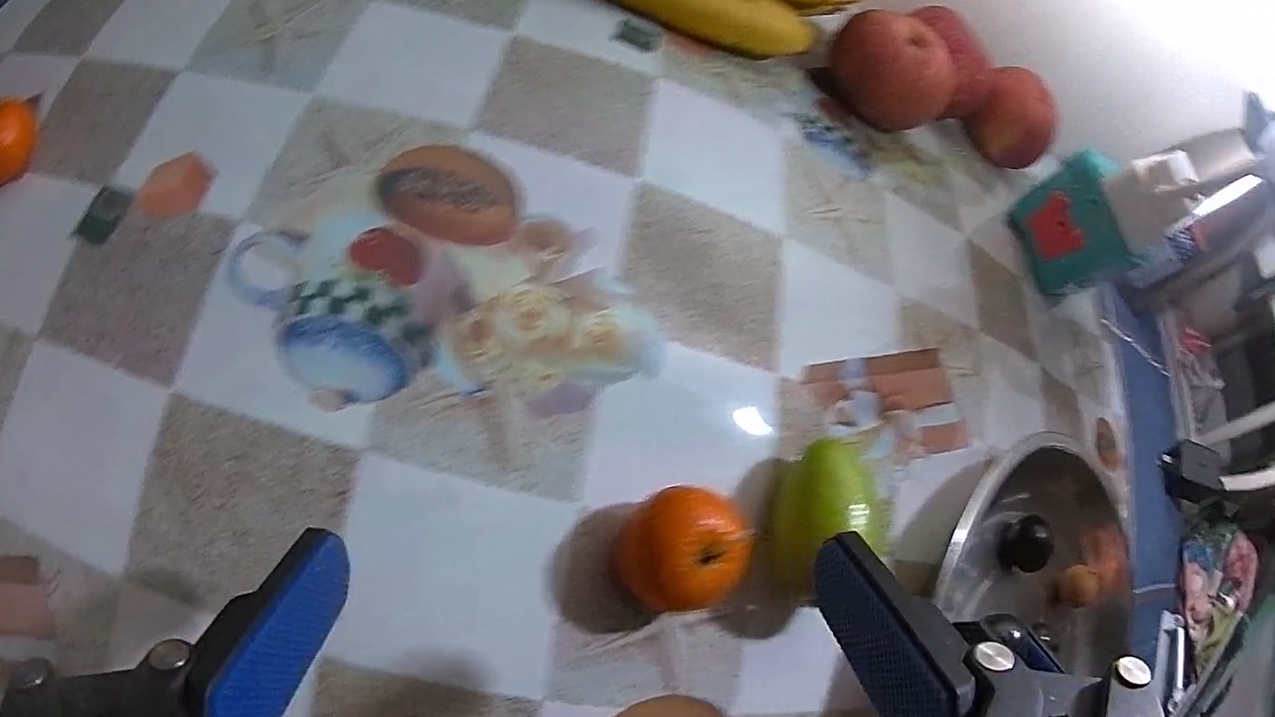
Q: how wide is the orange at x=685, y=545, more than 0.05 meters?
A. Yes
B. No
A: B
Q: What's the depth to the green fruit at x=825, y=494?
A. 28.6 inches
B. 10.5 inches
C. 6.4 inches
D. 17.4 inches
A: C
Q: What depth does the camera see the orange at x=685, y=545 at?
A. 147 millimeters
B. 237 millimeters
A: A
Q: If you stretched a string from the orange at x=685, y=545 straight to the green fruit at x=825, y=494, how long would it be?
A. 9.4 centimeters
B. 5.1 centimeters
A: B
